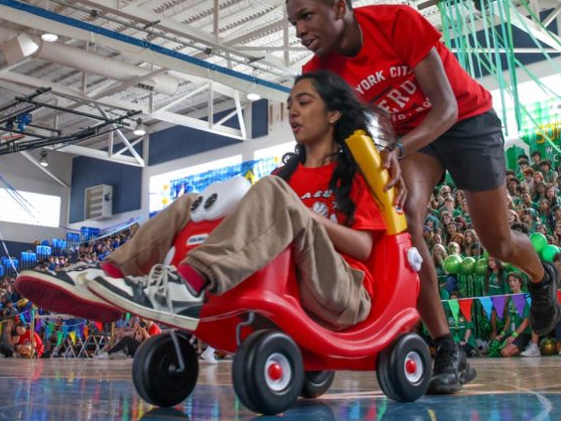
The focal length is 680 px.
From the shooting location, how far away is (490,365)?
418 cm

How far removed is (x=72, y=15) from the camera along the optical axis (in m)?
12.7

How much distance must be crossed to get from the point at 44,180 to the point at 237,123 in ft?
24.8

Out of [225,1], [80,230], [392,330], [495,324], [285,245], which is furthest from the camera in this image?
[80,230]

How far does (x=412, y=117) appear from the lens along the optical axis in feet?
7.53

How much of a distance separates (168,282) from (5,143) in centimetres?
1619

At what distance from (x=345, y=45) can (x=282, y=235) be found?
930mm

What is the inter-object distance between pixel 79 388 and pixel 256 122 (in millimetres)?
14935

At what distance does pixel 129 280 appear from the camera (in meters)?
1.34

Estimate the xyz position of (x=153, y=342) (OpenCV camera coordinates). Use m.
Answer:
(-0.31, 0.32, 1.67)

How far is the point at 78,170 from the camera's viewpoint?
2206cm

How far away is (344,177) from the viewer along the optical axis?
70.1 inches

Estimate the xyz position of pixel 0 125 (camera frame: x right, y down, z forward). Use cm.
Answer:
(-595, -181, 1445)

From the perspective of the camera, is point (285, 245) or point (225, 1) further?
point (225, 1)

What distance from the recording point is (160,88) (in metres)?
13.6

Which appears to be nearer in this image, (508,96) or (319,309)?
(319,309)

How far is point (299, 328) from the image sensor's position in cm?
147

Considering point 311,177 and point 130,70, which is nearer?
point 311,177

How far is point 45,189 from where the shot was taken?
21446 millimetres

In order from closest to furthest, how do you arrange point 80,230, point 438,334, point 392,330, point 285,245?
point 285,245
point 392,330
point 438,334
point 80,230

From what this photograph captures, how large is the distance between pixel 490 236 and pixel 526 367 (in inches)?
64.6

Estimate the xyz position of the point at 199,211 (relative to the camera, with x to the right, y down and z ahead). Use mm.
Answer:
(-187, 2, 1575)

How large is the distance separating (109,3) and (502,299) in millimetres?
6670
